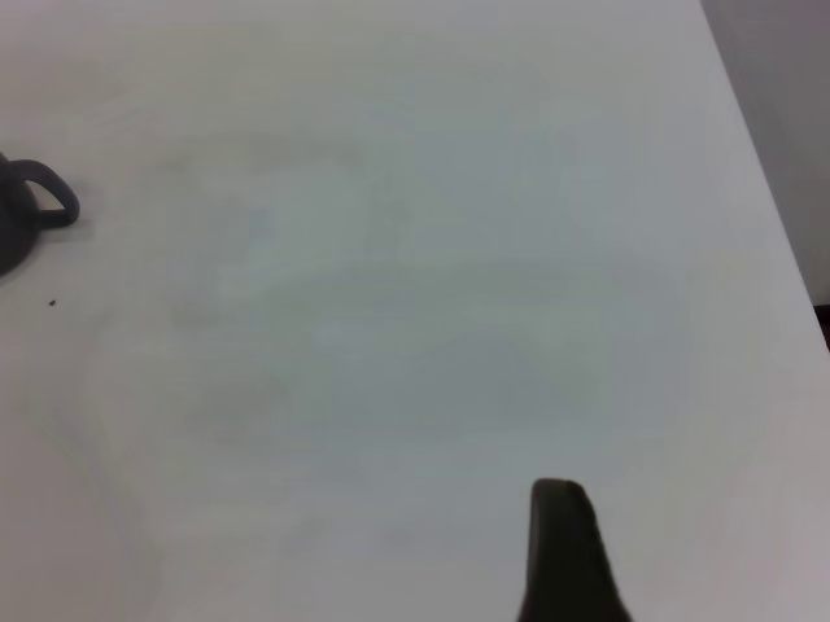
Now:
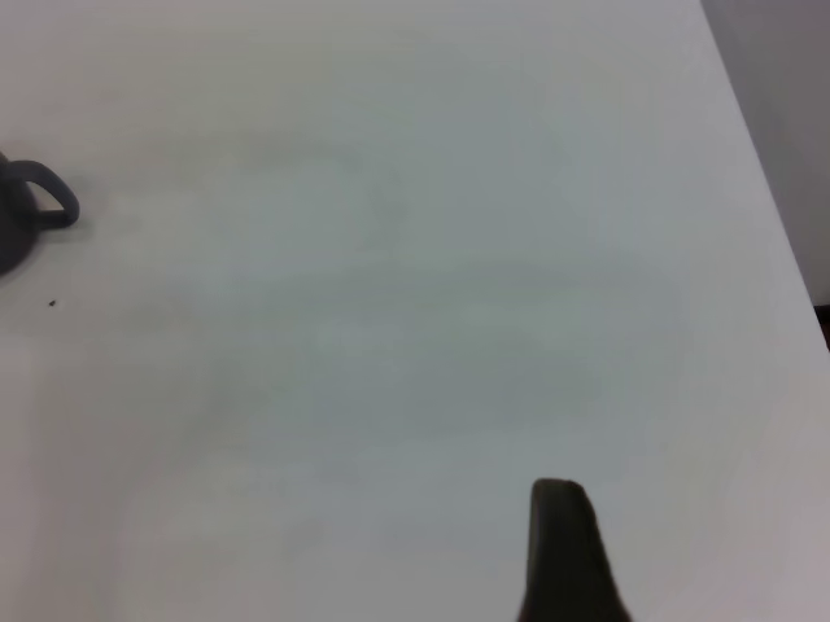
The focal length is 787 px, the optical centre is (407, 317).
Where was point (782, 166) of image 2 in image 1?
[783, 165]
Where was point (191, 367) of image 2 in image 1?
[191, 367]
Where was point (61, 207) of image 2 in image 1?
[62, 207]
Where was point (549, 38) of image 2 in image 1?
[549, 37]
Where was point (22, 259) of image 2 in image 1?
[22, 259]
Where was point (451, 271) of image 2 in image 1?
[451, 271]
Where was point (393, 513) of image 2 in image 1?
[392, 513]
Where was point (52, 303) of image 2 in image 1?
[52, 303]
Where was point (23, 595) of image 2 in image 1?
[23, 594]
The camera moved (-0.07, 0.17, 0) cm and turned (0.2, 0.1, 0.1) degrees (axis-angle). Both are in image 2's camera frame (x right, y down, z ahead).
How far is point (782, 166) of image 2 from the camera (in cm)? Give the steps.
In image 1: (783, 165)
Lens distortion: small
Corrected for the turn = (783, 165) rotated by (-0.2, -0.1, -0.1) degrees = (781, 167)
Disparity in x = 781 - 782 = -1 px, too small to triangulate
Depth by eye ~ 88.7 cm
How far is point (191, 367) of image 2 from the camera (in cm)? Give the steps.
In image 1: (191, 367)
Lens distortion: small
Corrected for the turn = (191, 367) rotated by (-0.2, -0.1, -0.1) degrees = (190, 370)
Disparity in y = 370 - 367 = 3 px, too small to triangulate
Depth by eye ~ 52.2 cm
